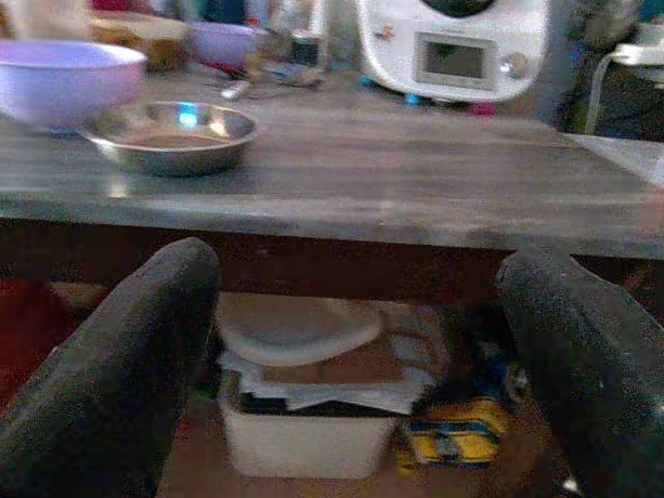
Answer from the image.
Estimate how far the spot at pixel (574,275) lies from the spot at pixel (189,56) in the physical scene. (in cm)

~75.8 centimeters

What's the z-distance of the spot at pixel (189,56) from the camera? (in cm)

~70.8 centimeters

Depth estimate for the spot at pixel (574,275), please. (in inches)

~3.2 inches

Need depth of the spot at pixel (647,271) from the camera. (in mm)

~367 millimeters

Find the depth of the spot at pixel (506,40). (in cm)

~66.2 centimeters

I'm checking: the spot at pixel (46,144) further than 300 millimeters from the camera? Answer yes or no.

yes

